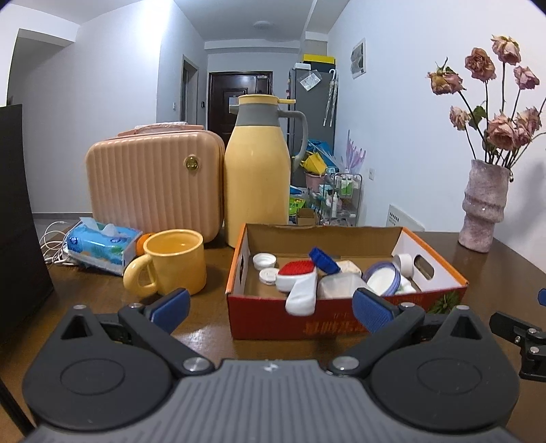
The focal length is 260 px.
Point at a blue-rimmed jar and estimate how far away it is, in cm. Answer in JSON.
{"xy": [381, 278], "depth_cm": 36.1}
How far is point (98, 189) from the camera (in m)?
0.452
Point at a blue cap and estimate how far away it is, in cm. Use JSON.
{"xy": [324, 261], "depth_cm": 36.0}
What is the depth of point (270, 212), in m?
0.508
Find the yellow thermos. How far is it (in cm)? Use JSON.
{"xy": [258, 174], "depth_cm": 47.4}
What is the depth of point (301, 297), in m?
0.211
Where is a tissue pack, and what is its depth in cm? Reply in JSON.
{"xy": [102, 244], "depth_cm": 37.9}
